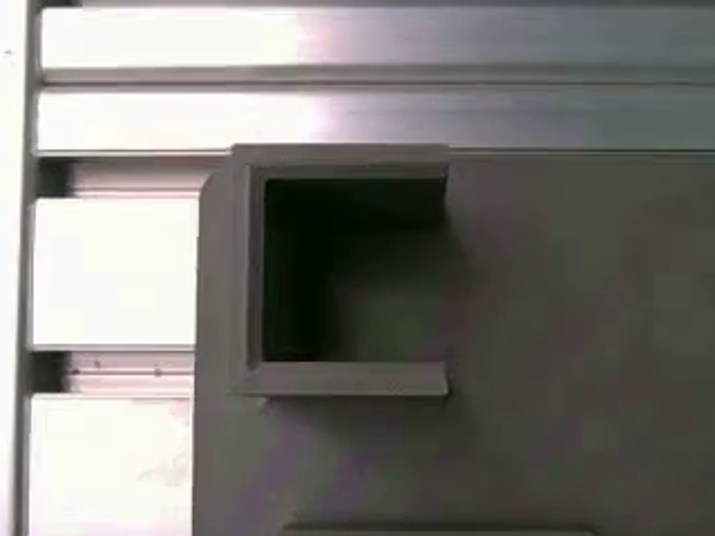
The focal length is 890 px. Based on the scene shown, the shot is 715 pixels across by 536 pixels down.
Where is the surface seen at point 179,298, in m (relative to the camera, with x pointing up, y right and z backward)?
(-0.007, -0.038, -0.191)

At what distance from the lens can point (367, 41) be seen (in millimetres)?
197

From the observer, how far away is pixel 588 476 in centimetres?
17.3

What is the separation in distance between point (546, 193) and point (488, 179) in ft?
0.040

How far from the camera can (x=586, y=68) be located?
0.635 feet

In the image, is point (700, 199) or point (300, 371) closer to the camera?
point (300, 371)

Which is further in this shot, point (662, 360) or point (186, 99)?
point (186, 99)

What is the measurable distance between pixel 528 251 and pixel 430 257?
0.066 ft

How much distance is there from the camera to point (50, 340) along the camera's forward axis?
191mm

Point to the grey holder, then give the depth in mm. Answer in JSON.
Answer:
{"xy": [673, 456], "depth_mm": 173}

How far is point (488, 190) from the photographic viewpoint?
185 millimetres

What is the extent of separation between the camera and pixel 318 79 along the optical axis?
0.646 ft

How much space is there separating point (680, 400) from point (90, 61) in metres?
0.145

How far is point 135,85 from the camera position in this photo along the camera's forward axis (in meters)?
0.200

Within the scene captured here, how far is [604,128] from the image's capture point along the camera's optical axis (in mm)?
191

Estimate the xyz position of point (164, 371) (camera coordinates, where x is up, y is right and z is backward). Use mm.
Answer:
(-22, -41, -191)

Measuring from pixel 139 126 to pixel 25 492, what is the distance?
0.082 m

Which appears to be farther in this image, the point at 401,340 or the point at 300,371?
the point at 401,340
